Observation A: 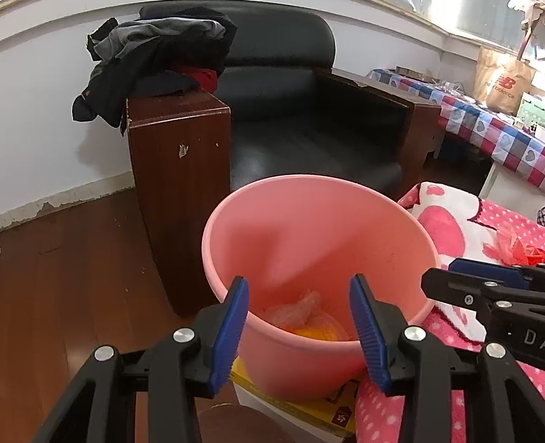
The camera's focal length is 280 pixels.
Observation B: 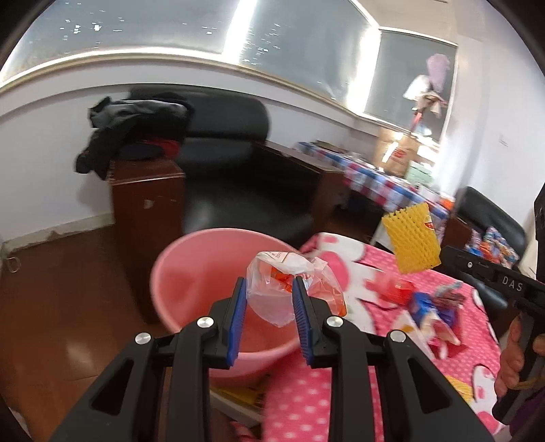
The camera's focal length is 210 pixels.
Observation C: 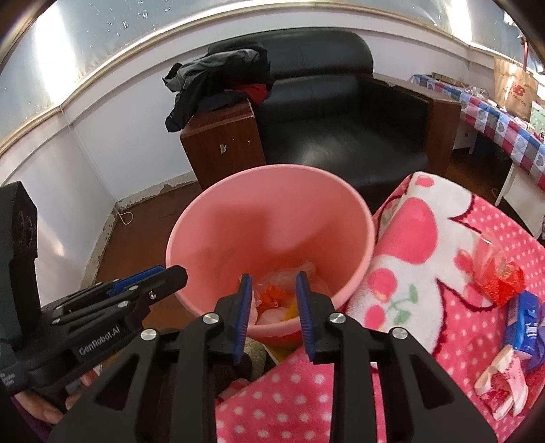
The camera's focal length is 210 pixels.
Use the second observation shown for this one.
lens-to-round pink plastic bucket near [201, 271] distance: 33.5 centimeters
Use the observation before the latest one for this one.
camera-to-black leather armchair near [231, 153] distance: 99.5 centimeters
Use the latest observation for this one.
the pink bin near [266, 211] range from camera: 32.0 centimeters
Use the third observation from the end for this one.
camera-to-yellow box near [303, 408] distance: 32.2 centimeters
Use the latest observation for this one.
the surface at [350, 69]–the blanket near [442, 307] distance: 104.7 centimeters
